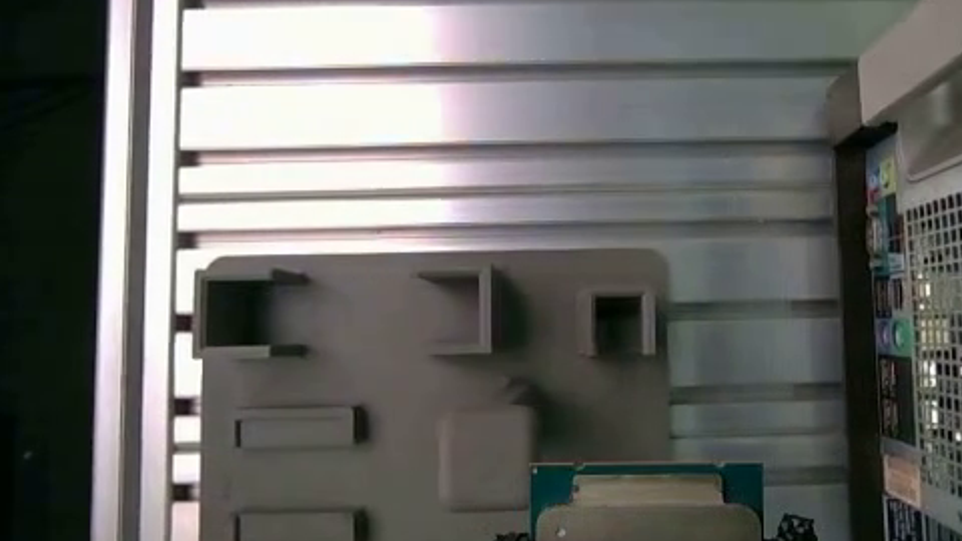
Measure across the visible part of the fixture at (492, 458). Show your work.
Actual size ≈ 21.9 cm
Edge pixels: (200, 462), (671, 456)
Size in pixels = √((671 − 200)² + (462 − 456)²) = 471 px
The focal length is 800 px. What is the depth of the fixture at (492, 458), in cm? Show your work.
Distance = focal length × actual size / size in pixels = 800 × 21.9 / 471 = 37.2 cm
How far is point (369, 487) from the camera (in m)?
0.367
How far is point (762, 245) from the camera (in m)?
0.388
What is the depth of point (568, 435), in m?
0.371
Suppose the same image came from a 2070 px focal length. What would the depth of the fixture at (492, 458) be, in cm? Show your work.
Distance = focal length × actual size / size in pixels = 2070 × 21.9 / 471 = 96.2 cm
